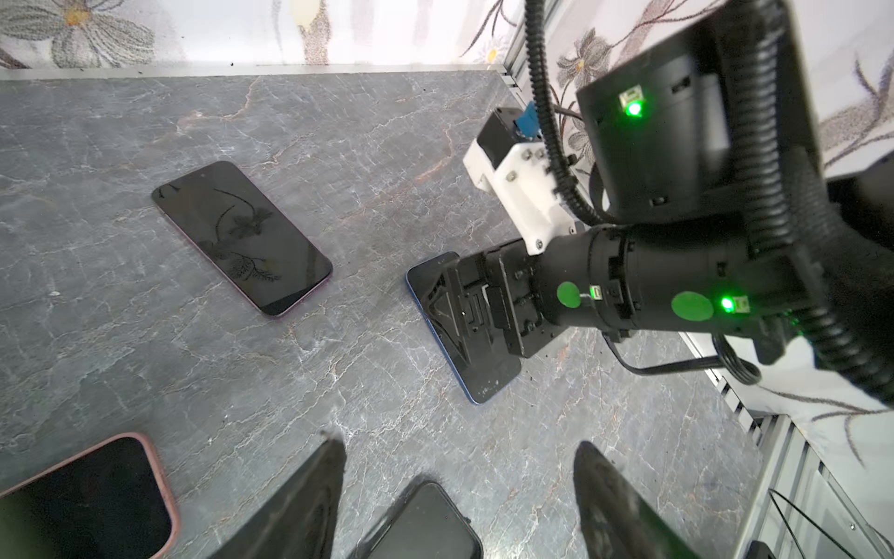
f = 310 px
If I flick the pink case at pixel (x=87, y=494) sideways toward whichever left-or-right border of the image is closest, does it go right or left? left
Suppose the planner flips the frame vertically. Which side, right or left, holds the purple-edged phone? left
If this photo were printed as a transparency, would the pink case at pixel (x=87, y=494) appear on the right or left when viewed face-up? left
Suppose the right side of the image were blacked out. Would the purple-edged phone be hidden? no
